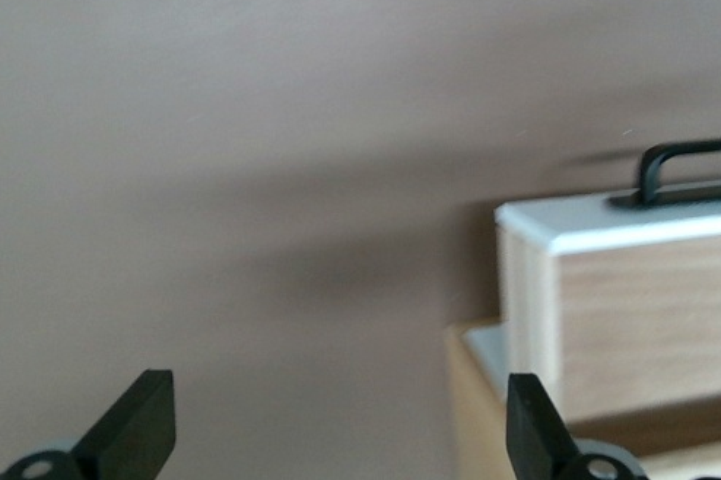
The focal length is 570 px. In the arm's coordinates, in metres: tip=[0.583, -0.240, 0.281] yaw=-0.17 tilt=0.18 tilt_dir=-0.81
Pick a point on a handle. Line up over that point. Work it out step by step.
Handle: pixel (647, 194)
Where the gripper would land: (311, 180)
Offset right in the picture ≈ 0.192 m
Offset up in the picture ≈ 0.012 m (measured parallel to the ground, though from here the point appears below the landing spot)
Picture right, in the arm's axes = (cos(yaw), sin(yaw)) = (cos(-0.17), sin(-0.17)) = (0.986, -0.169)
Picture up, in the arm's axes = (-sin(yaw), cos(yaw)) = (0.169, 0.986)
Move = offset right * picture right + offset up * picture up = 0.192 * (0.986, -0.169) + 0.012 * (0.169, 0.986) = (0.191, -0.021) m
Target = tip + move = (0.583, -0.240) + (0.191, -0.021) = (0.774, -0.261) m
Distance to move = sqrt(0.191^2 + (-0.021)^2) = 0.192 m
Lined up to begin with (within 0.02 m)? 0.192 >= 0.02, so no
